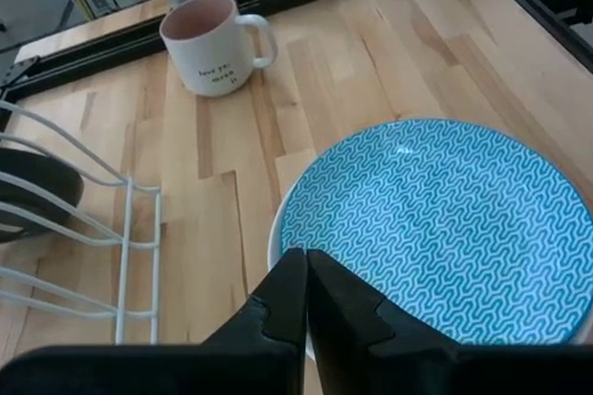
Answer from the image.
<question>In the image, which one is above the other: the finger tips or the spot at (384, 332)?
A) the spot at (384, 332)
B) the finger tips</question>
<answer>B</answer>
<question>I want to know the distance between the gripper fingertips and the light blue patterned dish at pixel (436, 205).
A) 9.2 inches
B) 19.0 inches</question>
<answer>A</answer>
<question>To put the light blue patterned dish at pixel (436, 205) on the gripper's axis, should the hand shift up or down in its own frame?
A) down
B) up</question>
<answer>A</answer>
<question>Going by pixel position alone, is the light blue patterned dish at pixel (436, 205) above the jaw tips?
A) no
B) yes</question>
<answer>B</answer>
